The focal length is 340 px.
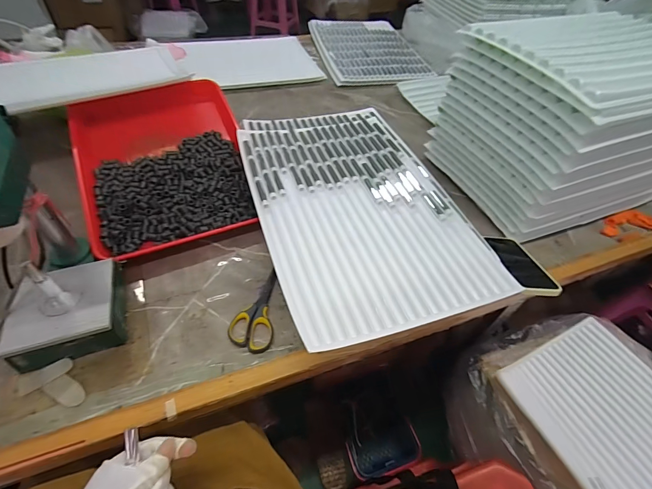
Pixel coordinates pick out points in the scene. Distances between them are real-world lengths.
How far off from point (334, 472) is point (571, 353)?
2.235ft

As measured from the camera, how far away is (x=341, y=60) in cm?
110.3

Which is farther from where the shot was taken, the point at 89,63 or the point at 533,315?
the point at 533,315

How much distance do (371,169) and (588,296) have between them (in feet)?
4.393

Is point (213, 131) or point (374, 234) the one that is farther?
point (213, 131)

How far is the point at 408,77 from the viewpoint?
1069 millimetres

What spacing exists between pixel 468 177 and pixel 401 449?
2.535ft

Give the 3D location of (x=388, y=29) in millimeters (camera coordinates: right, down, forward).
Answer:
(249, -857, 1337)

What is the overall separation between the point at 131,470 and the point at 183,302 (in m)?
0.240

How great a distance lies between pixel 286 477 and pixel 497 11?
1.298 m

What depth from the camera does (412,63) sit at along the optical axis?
1137 millimetres

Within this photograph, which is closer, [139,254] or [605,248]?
[139,254]

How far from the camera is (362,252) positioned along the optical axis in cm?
51.2

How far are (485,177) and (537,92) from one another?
0.583 ft

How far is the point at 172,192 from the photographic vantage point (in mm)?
626

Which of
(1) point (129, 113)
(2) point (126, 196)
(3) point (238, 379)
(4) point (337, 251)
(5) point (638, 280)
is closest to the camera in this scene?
(3) point (238, 379)

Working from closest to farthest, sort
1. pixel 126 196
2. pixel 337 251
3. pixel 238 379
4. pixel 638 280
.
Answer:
pixel 238 379 → pixel 337 251 → pixel 126 196 → pixel 638 280

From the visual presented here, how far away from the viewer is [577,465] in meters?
0.582

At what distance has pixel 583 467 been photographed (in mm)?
584

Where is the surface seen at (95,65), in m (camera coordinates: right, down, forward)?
(-0.497, -0.387, 0.726)

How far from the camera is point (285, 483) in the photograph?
463 millimetres

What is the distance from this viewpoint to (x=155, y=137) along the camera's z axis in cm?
72.2

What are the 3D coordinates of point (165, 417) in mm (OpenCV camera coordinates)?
(-188, 202, 394)
